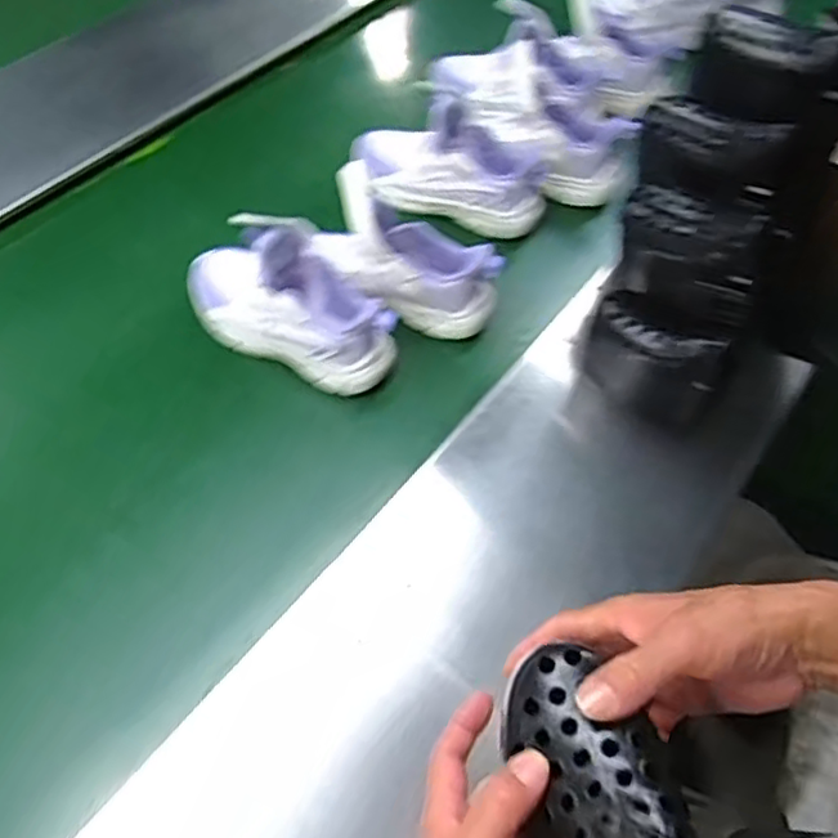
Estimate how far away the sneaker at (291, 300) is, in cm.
77.5
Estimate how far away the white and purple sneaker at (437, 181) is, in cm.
93.0
